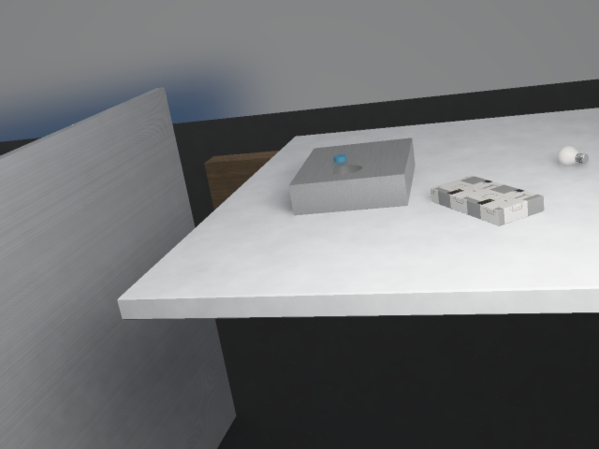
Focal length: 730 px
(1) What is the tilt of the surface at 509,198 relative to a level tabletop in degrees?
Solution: 0
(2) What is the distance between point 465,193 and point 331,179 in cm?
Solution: 19.1
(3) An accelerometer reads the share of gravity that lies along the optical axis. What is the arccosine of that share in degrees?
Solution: 71
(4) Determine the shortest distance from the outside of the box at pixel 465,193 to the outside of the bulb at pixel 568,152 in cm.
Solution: 13.9
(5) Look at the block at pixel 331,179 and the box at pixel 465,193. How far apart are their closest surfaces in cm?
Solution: 3.3
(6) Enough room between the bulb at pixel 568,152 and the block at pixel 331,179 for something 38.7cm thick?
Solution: no
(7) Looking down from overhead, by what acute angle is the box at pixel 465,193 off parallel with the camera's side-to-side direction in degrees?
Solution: 65
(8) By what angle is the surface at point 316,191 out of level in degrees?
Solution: 90
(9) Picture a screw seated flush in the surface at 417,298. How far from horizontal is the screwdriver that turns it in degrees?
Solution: 0
